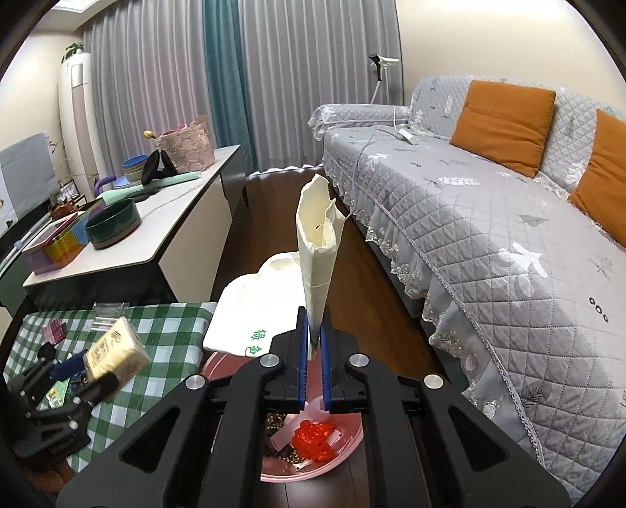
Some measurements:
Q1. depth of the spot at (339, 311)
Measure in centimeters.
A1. 73.6 cm

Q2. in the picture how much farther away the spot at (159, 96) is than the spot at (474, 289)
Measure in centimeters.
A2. 113.7 cm

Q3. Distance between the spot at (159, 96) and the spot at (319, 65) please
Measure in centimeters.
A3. 144.8 cm

